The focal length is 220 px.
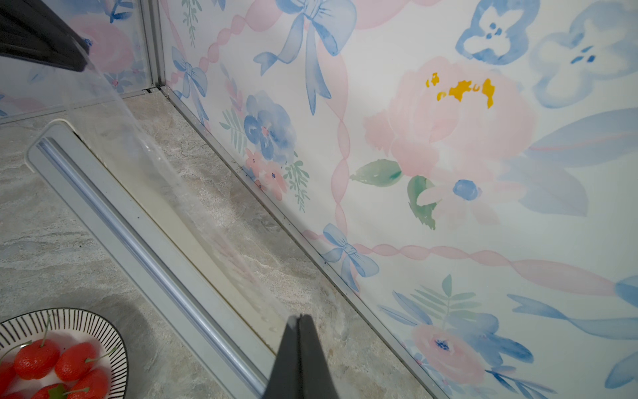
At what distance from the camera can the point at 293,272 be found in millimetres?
502

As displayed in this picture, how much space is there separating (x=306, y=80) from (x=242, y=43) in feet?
0.50

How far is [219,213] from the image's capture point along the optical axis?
0.50 meters

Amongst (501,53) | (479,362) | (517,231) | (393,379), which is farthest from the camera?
(393,379)

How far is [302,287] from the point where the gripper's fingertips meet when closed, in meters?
0.42

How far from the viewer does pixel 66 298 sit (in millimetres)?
340

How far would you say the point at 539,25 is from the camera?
213 millimetres

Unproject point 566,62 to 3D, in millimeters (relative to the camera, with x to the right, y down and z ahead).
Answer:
(249, -122, 213)

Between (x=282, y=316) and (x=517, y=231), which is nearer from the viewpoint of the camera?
(x=517, y=231)

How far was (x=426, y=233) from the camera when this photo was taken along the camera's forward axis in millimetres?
378

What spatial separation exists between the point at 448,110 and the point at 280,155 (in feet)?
1.06

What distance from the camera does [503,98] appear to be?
250 millimetres

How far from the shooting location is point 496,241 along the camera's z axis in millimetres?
318

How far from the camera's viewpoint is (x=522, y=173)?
0.27 m

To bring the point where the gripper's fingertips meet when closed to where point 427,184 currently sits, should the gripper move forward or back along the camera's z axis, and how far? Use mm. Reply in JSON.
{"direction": "forward", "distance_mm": 245}

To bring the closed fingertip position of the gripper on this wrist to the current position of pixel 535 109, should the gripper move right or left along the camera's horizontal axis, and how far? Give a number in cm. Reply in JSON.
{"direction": "right", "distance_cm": 24.6}

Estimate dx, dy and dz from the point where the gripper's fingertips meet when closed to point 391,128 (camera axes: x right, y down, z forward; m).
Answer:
(0.128, -0.150, 0.240)

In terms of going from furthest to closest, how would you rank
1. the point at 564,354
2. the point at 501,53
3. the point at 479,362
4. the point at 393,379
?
the point at 393,379, the point at 479,362, the point at 564,354, the point at 501,53

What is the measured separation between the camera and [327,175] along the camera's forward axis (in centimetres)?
44.8

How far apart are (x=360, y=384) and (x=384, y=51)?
54.4 cm

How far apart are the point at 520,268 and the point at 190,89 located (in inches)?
29.68

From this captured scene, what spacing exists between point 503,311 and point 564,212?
179 mm

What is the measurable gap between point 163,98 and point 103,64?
0.13 m

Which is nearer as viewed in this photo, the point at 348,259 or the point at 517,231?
the point at 517,231

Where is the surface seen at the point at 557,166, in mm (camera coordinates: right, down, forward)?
(280, -34, 248)

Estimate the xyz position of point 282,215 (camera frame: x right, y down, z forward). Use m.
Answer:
(-0.060, 0.039, 0.583)

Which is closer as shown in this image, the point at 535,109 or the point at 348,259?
the point at 535,109
